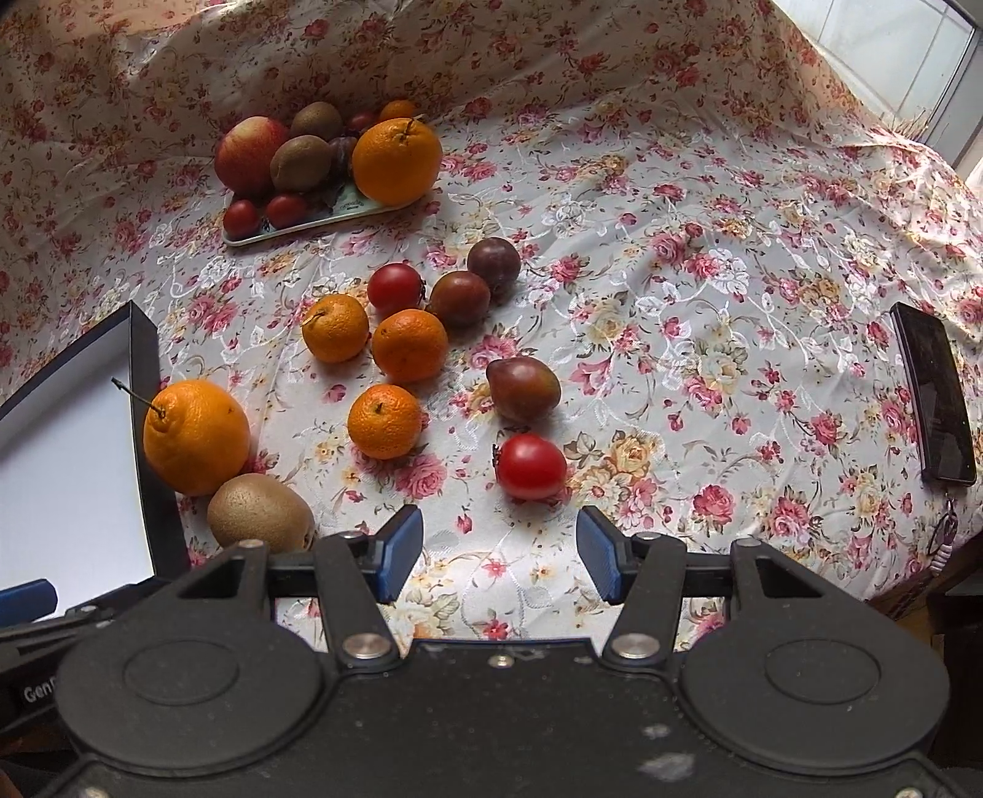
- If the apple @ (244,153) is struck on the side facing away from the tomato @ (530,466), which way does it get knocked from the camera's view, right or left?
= right
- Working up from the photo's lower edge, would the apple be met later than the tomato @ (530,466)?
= yes
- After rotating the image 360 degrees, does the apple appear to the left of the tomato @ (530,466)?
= yes
